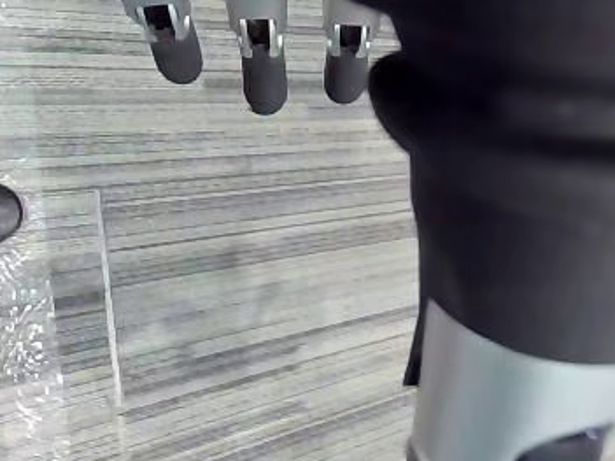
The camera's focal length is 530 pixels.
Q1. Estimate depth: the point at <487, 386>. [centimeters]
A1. 6.6 cm.

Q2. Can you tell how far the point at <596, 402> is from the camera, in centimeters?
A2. 6.3 cm.

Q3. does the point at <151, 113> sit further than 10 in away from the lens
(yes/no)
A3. Yes.

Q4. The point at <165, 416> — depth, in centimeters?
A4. 62.1 cm.

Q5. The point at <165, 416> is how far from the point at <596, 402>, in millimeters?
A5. 617 mm.

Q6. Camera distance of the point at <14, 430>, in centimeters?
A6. 55.5 cm.

